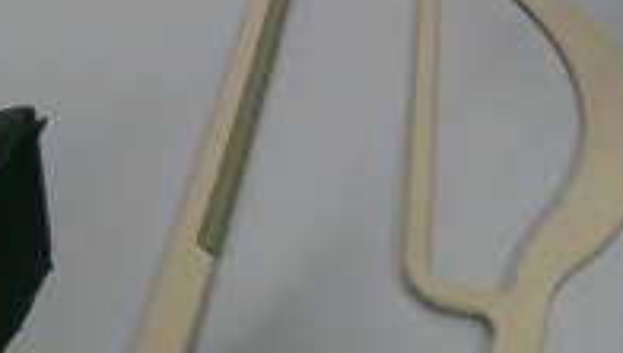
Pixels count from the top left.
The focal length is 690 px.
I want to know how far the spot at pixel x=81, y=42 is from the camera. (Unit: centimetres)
It's roughly 21.0 cm from the lens.

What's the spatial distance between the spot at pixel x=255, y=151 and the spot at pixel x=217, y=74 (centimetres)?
They're about 3.1 cm apart.

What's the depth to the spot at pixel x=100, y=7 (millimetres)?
Looks like 220 mm.

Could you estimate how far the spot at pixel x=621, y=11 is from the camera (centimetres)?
About 24.7 cm.

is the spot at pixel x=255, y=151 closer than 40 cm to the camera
yep

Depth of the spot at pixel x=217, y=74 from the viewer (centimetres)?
Estimated at 20.7 cm.

